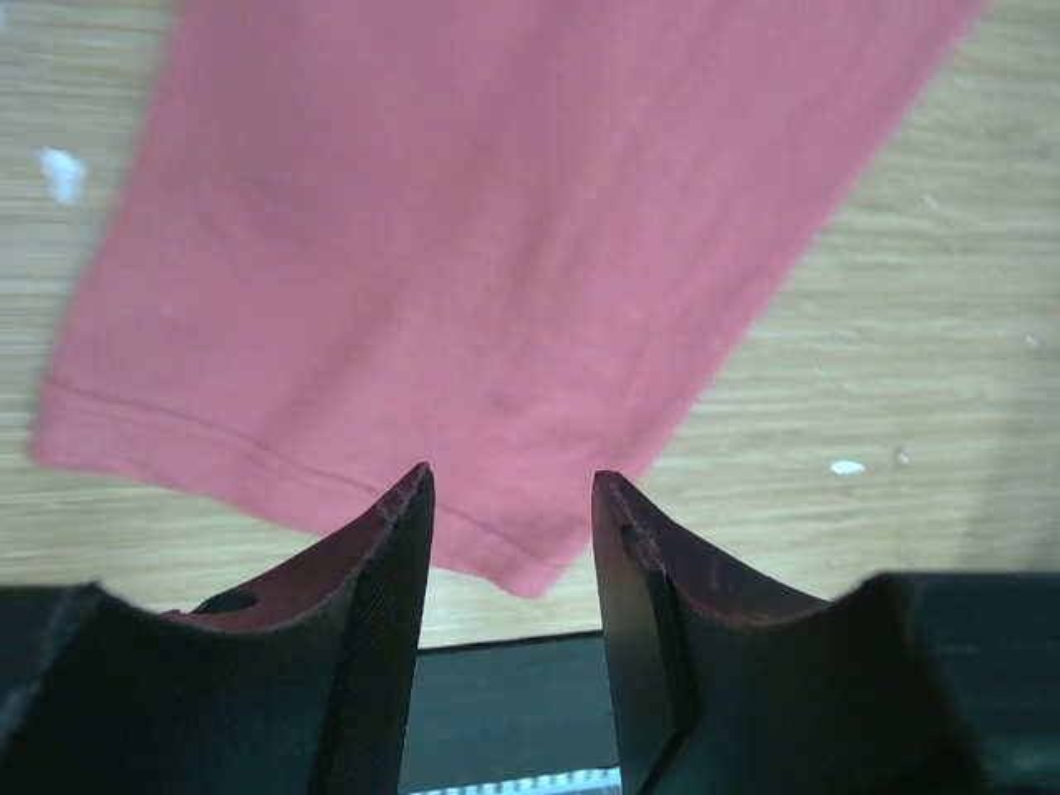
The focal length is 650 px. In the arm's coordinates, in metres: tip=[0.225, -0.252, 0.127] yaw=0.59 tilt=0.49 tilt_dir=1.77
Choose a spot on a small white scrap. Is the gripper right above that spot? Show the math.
Small white scrap: pixel (63, 173)
Spot straight below the gripper: (459, 325)
Gap right in the image ≈ -0.123 m
Gap up in the image ≈ 0.058 m
Image right, in the arm's axes = (cos(yaw), sin(yaw)) = (cos(0.59), sin(0.59)) = (0.831, 0.556)
Image up, in the arm's axes = (-sin(yaw), cos(yaw)) = (-0.556, 0.831)
Move = gap right · image right + gap up · image up = -0.123 · (0.831, 0.556) + 0.058 · (-0.556, 0.831) = (-0.134, -0.020) m
New position = tip + move = (0.225, -0.252) + (-0.134, -0.020) = (0.091, -0.272) m
Distance to move = √((-0.134)² + (-0.020)²) = 0.135 m
Lined up (within 0.02 m)? 0.135 ≥ 0.02, so no
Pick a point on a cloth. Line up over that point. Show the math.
Cloth: pixel (469, 236)
Spot straight below the gripper: (459, 325)
Gap right in the image ≈ 0.005 m
Gap up in the image ≈ 0.035 m
Image right, in the arm's axes = (cos(yaw), sin(yaw)) = (cos(0.59), sin(0.59)) = (0.831, 0.556)
Image up, in the arm's axes = (-sin(yaw), cos(yaw)) = (-0.556, 0.831)
Move = gap right · image right + gap up · image up = 0.005 · (0.831, 0.556) + 0.035 · (-0.556, 0.831) = (-0.015, 0.032) m
New position = tip + move = (0.225, -0.252) + (-0.015, 0.032) = (0.210, -0.220) m
Distance to move = √((-0.015)² + 0.032²) = 0.035 m
Lined up to begin with (within 0.02 m)? 0.035 ≥ 0.02, so no
